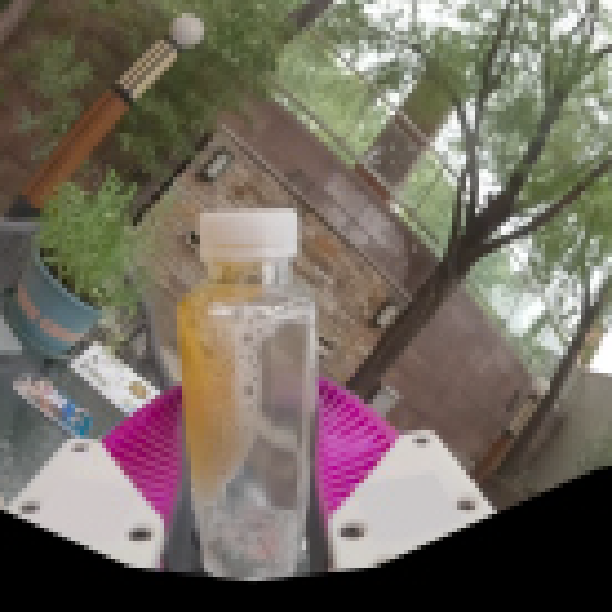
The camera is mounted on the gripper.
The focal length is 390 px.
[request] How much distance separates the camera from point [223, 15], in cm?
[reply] about 232.5 cm
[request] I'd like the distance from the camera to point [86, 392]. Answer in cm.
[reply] about 52.2 cm
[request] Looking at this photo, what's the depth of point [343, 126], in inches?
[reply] about 124.0 in
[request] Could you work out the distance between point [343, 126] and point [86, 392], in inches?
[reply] about 126.4 in
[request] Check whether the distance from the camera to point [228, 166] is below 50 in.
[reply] no
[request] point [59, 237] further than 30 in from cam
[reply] no
